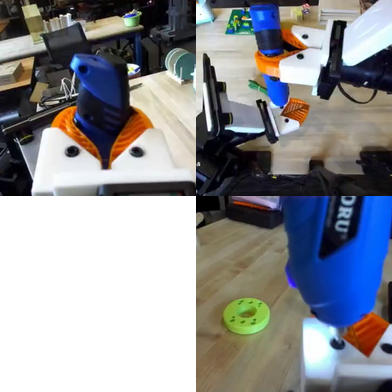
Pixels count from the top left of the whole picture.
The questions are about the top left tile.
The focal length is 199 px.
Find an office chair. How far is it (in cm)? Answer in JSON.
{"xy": [64, 40], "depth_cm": 198.8}
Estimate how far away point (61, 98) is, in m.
0.872
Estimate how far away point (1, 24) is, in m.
4.176
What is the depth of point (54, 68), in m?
1.898
